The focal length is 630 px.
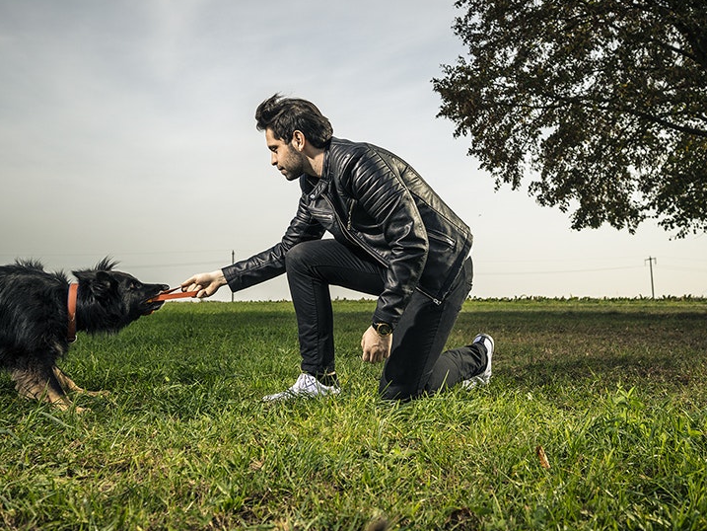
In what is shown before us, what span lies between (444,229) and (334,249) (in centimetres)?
78

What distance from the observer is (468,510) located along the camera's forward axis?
2481 mm

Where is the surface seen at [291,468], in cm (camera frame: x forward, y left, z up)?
(274, 28, -89)

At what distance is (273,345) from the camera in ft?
26.5

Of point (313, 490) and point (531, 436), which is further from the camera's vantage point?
point (531, 436)

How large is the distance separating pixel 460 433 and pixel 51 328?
2.74 metres

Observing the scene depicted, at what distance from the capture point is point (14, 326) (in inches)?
157

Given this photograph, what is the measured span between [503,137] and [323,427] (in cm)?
1480

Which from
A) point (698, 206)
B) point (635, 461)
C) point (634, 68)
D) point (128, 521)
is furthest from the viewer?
point (698, 206)

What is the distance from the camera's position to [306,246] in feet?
14.4

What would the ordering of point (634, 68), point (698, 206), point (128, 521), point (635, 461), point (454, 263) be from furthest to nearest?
point (698, 206) → point (634, 68) → point (454, 263) → point (635, 461) → point (128, 521)

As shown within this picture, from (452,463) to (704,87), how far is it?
47.7 ft

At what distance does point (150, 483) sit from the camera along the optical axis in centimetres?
252

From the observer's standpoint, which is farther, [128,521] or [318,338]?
[318,338]

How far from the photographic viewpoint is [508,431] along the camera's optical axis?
136 inches

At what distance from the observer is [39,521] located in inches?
88.6

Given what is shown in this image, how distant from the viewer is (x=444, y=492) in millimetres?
2558

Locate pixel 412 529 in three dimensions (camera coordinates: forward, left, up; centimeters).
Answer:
(222, -20, -93)

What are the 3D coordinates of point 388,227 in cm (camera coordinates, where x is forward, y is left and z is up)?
(377, -20, 22)

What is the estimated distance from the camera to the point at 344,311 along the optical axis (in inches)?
763

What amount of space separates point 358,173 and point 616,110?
14.0m

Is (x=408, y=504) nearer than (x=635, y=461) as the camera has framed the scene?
Yes

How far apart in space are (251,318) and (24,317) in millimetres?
10434
